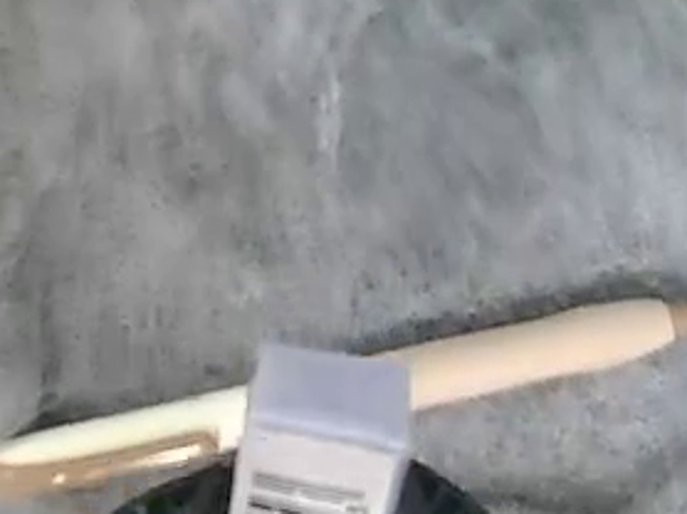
the carpet at x=371, y=122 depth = 18.7 centimetres
the carpet at x=371, y=122 / point x=577, y=441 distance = 7.2 centimetres
greater camera distance (point x=577, y=441, point x=369, y=490) = point x=577, y=441
point x=45, y=127 z distance from camera = 19.0 centimetres
point x=33, y=255 depth value = 19.9 centimetres
